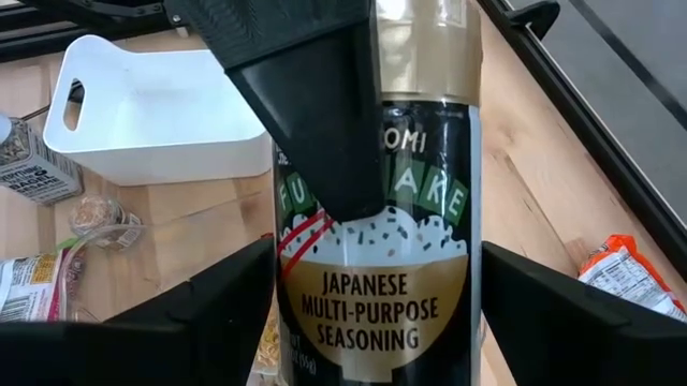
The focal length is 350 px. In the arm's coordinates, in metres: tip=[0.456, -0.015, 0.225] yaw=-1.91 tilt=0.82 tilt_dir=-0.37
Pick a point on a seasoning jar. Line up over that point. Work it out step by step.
Seasoning jar: pixel (99, 212)
Where the gripper would land: (377, 254)
Offset right in the picture ~ -0.216 m
Offset up in the picture ~ 0.086 m
Picture right, in the arm's axes = (cos(yaw), sin(yaw)) = (cos(-1.91), sin(-1.91)) = (-0.333, -0.943)
Picture up, in the arm's axes = (-sin(yaw), cos(yaw)) = (0.943, -0.333)
Move = offset right * picture right + offset up * picture up = -0.216 * (-0.333, -0.943) + 0.086 * (0.943, -0.333) = (0.153, 0.175) m
New position = tip + move = (0.456, -0.015) + (0.153, 0.175) = (0.609, 0.160) m
Length of the move = sqrt(0.153**2 + 0.175**2) = 0.232 m
Lined up already (within 0.02 m)? 0.232 >= 0.02, so no
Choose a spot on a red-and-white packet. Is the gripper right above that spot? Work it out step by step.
Red-and-white packet: pixel (618, 271)
Where the gripper would land: (377, 254)
Offset right in the picture ~ 0.247 m
Offset up in the picture ~ 0.047 m (as if seen from straight overhead; perspective puts the point's pixel below the landing spot)
Picture right, in the arm's axes = (cos(yaw), sin(yaw)) = (cos(-1.91), sin(-1.91)) = (-0.333, -0.943)
Picture up, in the arm's axes = (-sin(yaw), cos(yaw)) = (0.943, -0.333)
Move = offset right * picture right + offset up * picture up = 0.247 * (-0.333, -0.943) + 0.047 * (0.943, -0.333) = (-0.038, -0.249) m
New position = tip + move = (0.456, -0.015) + (-0.038, -0.249) = (0.418, -0.264) m
Length of the move = sqrt((-0.038)**2 + (-0.249)**2) = 0.252 m
Lined up (within 0.02 m)? 0.252 >= 0.02, so no
